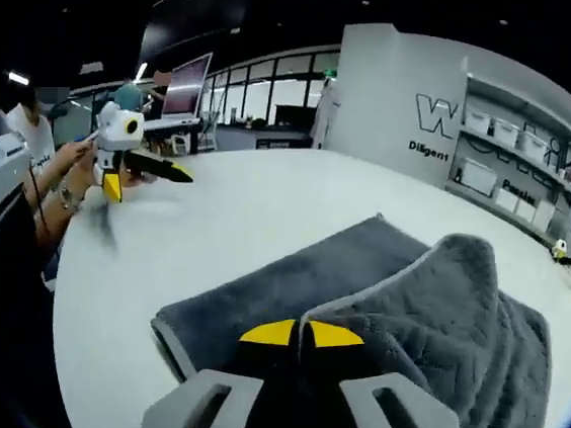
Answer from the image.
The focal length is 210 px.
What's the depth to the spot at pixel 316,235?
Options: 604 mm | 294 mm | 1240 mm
294 mm
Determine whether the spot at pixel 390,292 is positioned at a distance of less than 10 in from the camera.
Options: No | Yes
Yes
